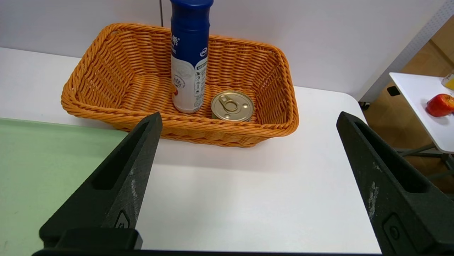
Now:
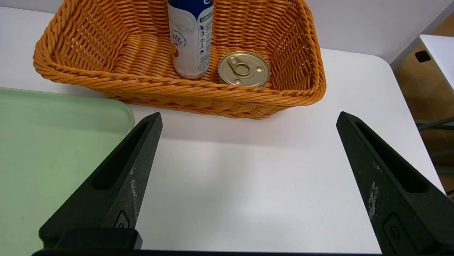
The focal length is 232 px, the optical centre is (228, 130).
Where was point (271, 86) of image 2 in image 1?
[256, 120]
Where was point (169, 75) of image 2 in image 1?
[169, 109]
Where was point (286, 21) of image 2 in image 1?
[267, 66]
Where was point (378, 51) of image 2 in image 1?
[347, 89]
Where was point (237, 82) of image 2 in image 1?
[227, 117]
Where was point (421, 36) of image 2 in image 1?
[390, 74]
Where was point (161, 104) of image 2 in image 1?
[161, 134]
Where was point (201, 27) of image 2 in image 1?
[197, 73]
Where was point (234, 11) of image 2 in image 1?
[224, 57]
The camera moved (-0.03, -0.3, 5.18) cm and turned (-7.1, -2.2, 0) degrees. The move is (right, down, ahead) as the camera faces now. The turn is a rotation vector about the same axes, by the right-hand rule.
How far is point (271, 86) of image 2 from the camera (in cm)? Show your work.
Match in image 1: (256, 120)
Lens distortion: small
Without the rotation = (256, 120) rotated by (7.1, 2.2, 0) degrees = (266, 91)
Shift in x = 266 − 271 = -5 px, too small to triangulate
Depth ≈ 34.1 cm
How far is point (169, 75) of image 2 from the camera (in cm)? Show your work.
Match in image 1: (169, 109)
Lens distortion: small
Without the rotation = (169, 109) rotated by (7.1, 2.2, 0) degrees = (177, 80)
Shift in x = 177 − 169 = 8 px, too small to triangulate
Depth ≈ 33.2 cm
